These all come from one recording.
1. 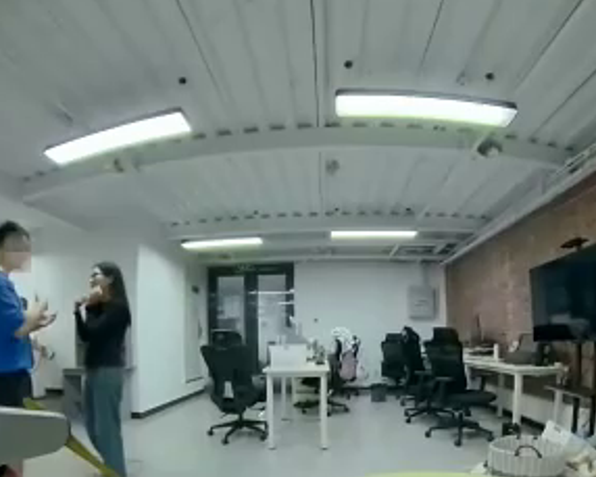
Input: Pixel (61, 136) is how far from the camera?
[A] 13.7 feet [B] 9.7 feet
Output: B
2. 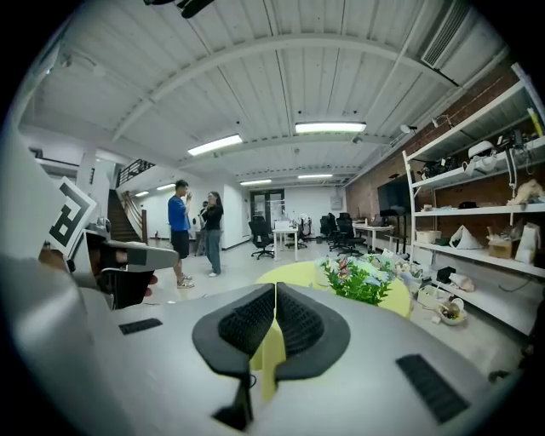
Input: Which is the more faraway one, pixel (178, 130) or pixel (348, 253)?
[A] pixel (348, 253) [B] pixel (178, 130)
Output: A
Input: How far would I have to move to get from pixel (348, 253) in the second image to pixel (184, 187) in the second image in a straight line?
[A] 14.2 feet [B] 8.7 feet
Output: A
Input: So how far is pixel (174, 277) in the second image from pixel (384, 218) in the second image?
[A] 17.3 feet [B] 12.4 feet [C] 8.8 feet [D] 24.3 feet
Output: A
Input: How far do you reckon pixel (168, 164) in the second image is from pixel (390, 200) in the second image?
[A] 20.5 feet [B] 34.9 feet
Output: A
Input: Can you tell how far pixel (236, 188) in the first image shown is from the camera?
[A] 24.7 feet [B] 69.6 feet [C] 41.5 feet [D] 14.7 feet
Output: D
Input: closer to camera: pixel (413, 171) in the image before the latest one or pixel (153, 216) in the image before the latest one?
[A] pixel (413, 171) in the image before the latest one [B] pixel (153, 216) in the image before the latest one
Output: A
